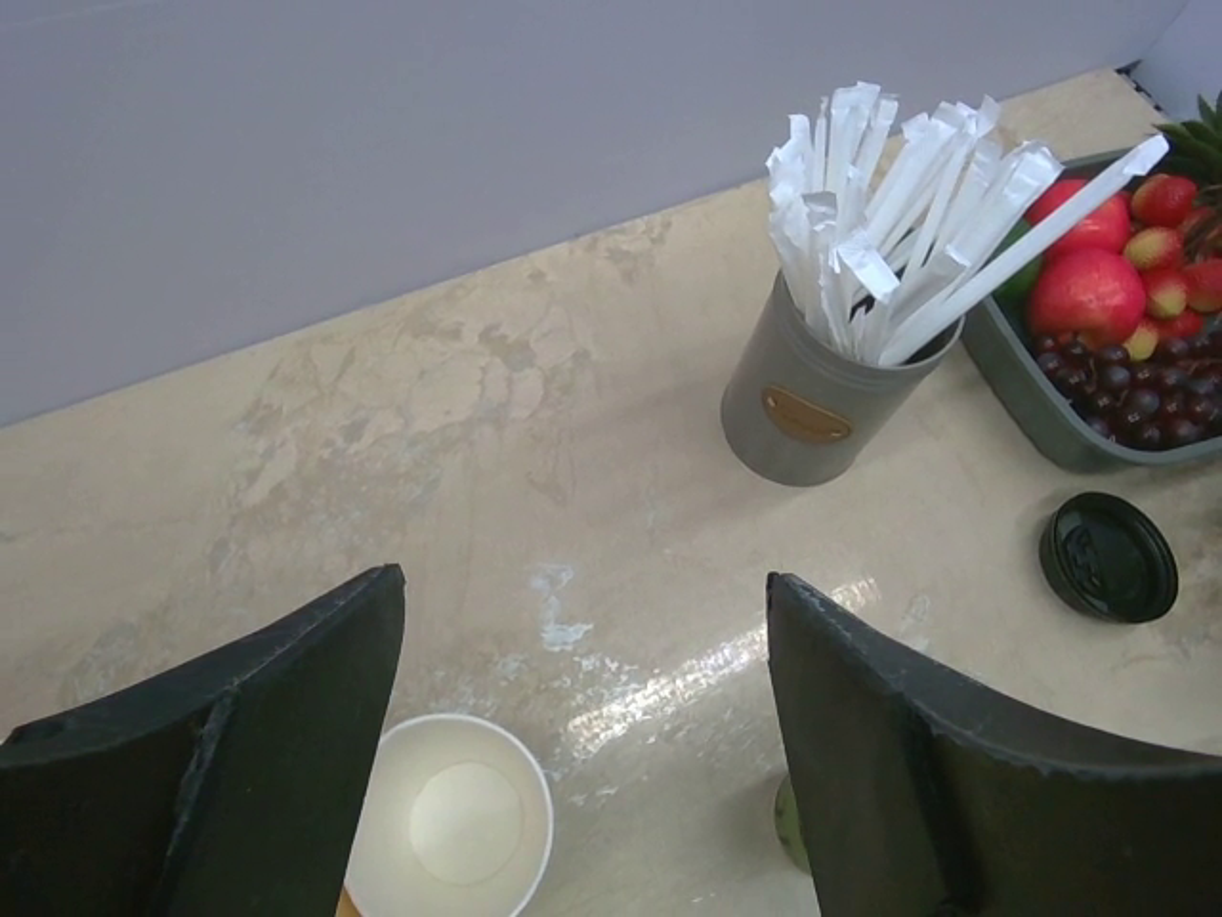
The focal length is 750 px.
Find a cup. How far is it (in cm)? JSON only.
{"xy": [804, 405], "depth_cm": 43.4}
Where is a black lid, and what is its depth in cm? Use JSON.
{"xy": [1104, 558], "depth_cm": 51.3}
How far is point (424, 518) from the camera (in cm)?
48.9
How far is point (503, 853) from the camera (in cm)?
39.8
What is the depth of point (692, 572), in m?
0.492
